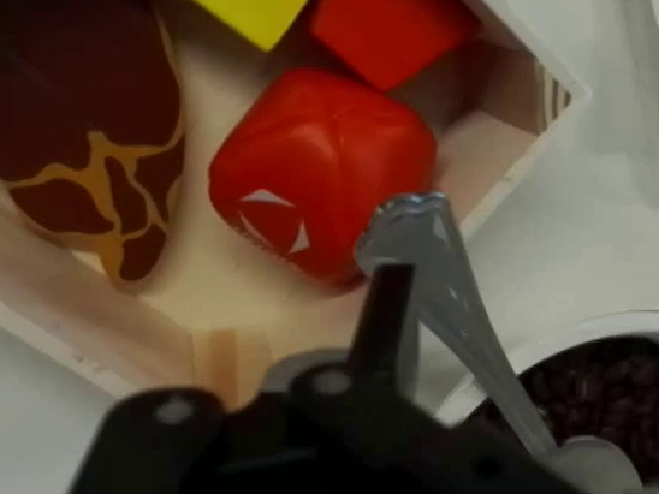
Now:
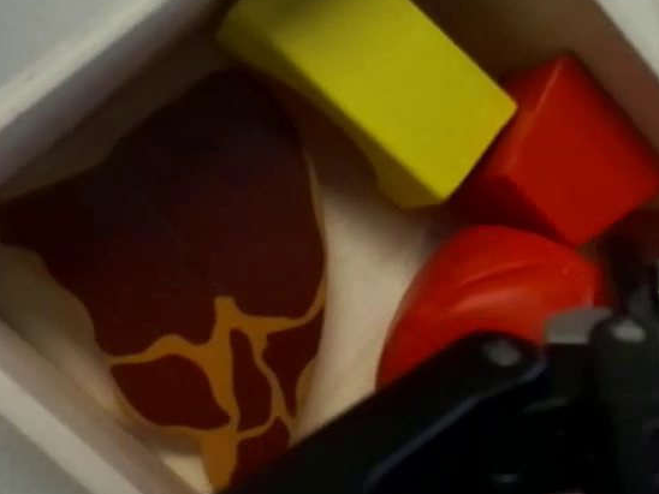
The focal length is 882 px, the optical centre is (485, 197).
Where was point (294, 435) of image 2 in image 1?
[170, 246]
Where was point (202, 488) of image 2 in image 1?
[88, 276]
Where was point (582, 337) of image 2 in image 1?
on the gripper
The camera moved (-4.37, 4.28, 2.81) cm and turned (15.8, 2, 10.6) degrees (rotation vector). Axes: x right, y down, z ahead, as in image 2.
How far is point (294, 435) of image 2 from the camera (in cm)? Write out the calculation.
Match in image 1: (170, 246)
Lens distortion: small
Without the rotation = (170, 246) rotated by (-15.8, -2, -10.6) degrees = (152, 568)
Parallax in x = 152 - 294 = -142 px
Pixels from centre = 152 - 485 = -333 px
Depth = (focal length · move right - pixels from centre · move ahead) / parallax = (882 · (-4.37) - (-333) · 2.81) / (-142) = (-3854.34 - (-935.73)) / (-142) = -2918.61 / (-142) = 20.6 cm
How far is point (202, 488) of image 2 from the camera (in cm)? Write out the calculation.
Match in image 1: (88, 276)
Lens distortion: small
Without the rotation = (88, 276) rotated by (-15.8, -2, -10.6) degrees = (64, 621)
Parallax in x = 64 - 202 = -138 px
Pixels from centre = 64 - 485 = -421 px
Depth = (focal length · move right - pixels from centre · move ahead) / parallax = (882 · (-4.37) - (-421) · 2.81) / (-138) = (-3854.34 - (-1183.01)) / (-138) = -2671.33 / (-138) = 19.4 cm
